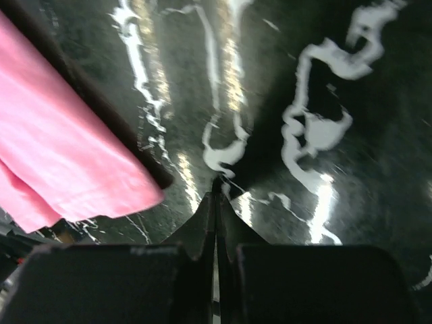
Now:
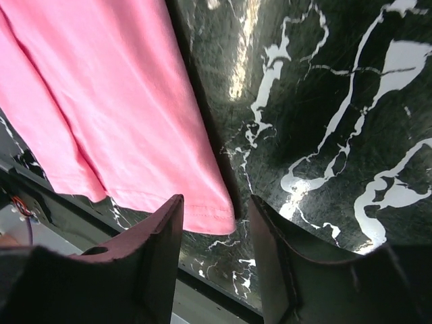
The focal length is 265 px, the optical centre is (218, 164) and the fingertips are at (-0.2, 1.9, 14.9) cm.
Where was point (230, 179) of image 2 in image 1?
[161, 175]
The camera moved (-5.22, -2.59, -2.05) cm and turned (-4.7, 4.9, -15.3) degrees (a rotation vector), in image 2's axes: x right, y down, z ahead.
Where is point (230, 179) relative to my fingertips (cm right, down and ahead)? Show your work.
In image 1: (161, 175)
Lens distortion: small
With the camera's turn undone = (161, 175) rotated by (4.7, -4.9, 15.3) degrees = (139, 135)
Shift in x = 139 - 230 = -91 px
Pixels from centre = 139 - 218 = -79 px
Depth = (focal length * move right - pixels from centre * move ahead) / shift = (265 * (-5.22) - (-79) * (-2.05)) / (-91) = (-1383.3 - 161.95) / (-91) = -1545.25 / (-91) = 17.0 cm
Right of the camera = (x - centre x) * depth / focal length = (230 - 218) * 17.0 / 265 = 0.8 cm
Down from the camera = (y - centre y) * depth / focal length = (179 - 164) * 17.0 / 265 = 1.0 cm
From the fingertips = (right, down, depth) - fingertips = (0.8, 1.0, 17.0) - (-0.2, 1.9, 14.9) = (1.0, -0.9, 2.1) cm
Would the fingertips close on that exact spot? no
